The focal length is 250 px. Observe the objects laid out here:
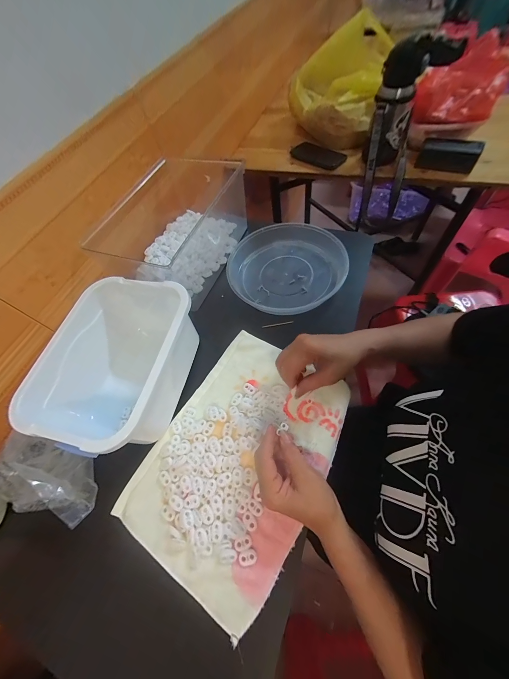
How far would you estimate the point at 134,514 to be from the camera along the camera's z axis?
13.61 inches

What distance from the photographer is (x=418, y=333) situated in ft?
1.198

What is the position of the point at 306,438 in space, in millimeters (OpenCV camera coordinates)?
(76, 145, 363)

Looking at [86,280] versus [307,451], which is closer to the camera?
[307,451]

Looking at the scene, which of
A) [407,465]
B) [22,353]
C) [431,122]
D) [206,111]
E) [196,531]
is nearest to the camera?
[407,465]

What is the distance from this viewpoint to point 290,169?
30.24 inches

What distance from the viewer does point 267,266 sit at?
54.3 centimetres

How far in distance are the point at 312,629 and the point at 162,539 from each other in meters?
0.770

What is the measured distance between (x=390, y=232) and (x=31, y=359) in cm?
177.6

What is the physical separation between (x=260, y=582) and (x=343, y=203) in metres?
2.409

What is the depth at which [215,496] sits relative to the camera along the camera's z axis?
13.31 inches

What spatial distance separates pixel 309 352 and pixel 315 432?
0.418ft

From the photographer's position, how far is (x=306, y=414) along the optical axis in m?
0.383

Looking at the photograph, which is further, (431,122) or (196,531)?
(431,122)

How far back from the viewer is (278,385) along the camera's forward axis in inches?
15.98

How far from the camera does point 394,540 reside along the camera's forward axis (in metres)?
0.260

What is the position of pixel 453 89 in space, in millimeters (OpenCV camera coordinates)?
(520, -655, 652)

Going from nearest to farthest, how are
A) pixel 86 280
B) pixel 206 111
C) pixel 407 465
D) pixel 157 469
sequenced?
pixel 407 465 < pixel 157 469 < pixel 86 280 < pixel 206 111

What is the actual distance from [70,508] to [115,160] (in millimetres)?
590

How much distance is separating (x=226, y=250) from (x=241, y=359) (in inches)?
11.32

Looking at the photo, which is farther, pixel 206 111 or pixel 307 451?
pixel 206 111

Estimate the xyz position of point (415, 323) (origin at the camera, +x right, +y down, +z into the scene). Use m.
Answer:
(0.253, -0.025, 0.392)

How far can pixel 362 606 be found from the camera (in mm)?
270
